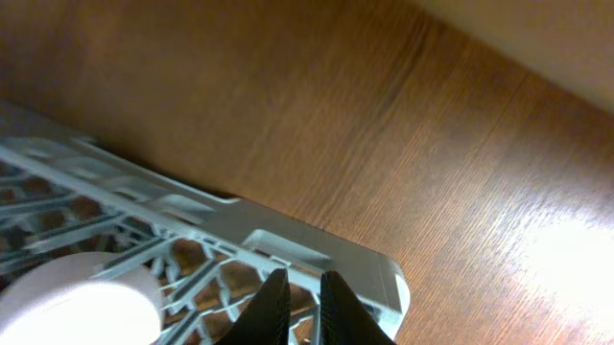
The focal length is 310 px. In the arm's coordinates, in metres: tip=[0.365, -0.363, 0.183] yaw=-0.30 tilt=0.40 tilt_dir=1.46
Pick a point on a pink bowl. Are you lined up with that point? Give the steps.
Pink bowl: at (78, 302)
Spot straight below the gripper: (321, 203)
Offset right in the picture ≈ -0.141 m
Offset up in the picture ≈ -0.047 m
Picture right, in the arm's axes = (cos(yaw), sin(yaw)) = (cos(-0.30), sin(-0.30)) = (0.955, -0.296)
Picture up, in the arm's axes = (-sin(yaw), cos(yaw)) = (0.296, 0.955)
Move = offset right · picture right + offset up · picture up = -0.141 · (0.955, -0.296) + (-0.047) · (0.296, 0.955) = (-0.149, -0.003) m
Target = tip + move = (0.365, -0.363) + (-0.149, -0.003) = (0.216, -0.366) m
Length of the move = √((-0.149)² + (-0.003)²) = 0.149 m
Lined up (within 0.02 m)? 0.149 ≥ 0.02, so no
